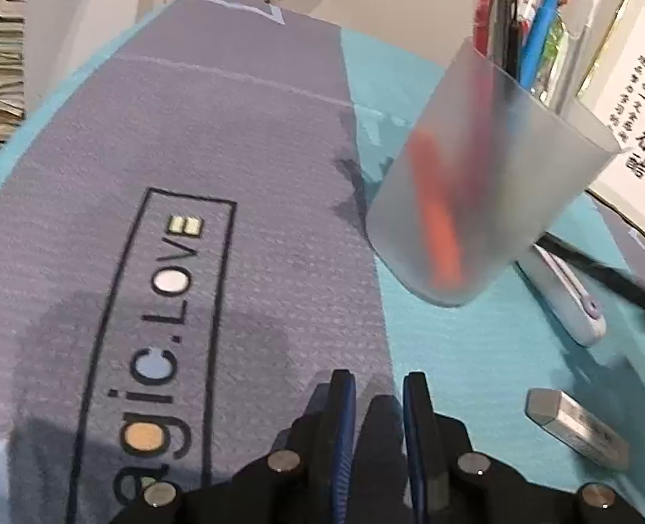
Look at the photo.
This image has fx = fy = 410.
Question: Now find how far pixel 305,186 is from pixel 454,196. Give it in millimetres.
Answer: ~77mm.

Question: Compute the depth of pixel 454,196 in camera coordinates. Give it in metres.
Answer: ~0.140m.

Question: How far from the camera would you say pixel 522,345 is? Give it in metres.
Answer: ~0.171m.

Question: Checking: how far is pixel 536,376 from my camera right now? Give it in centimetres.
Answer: ~16.1cm.

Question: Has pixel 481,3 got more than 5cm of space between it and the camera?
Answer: Yes.

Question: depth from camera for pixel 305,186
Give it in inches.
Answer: ~7.5in.

